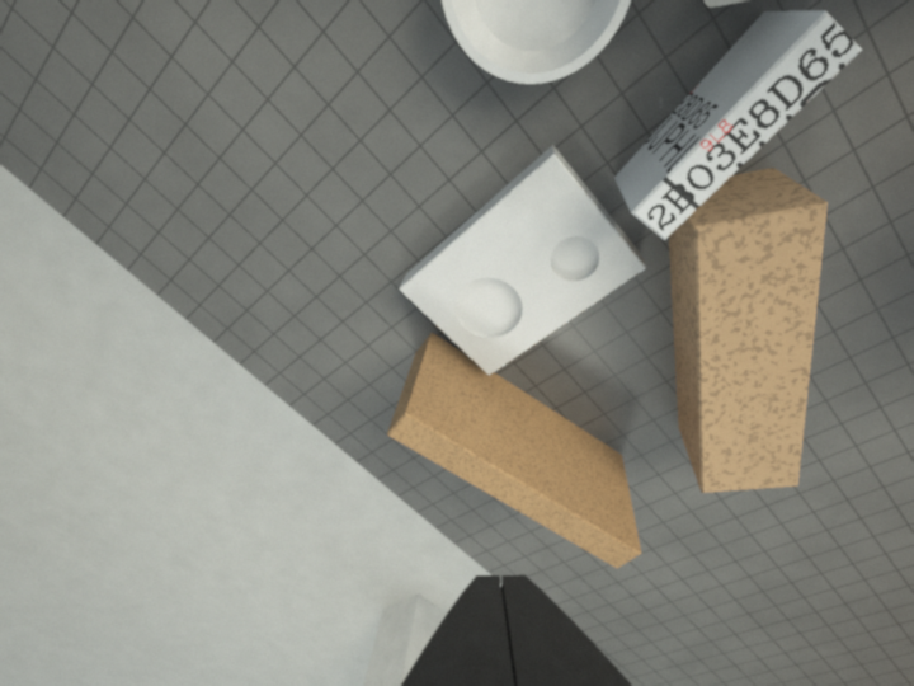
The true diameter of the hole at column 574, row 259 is 1.9 cm.
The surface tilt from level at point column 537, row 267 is 0 deg.
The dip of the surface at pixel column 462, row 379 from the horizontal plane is 90 deg.
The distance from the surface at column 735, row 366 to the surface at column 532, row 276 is 8.1 cm.
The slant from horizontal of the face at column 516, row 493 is 0 deg.
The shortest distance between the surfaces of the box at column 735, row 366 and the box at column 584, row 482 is 3.2 cm.
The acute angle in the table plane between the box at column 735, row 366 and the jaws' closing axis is 77 deg.
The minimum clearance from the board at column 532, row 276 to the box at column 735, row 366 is 1.1 cm.
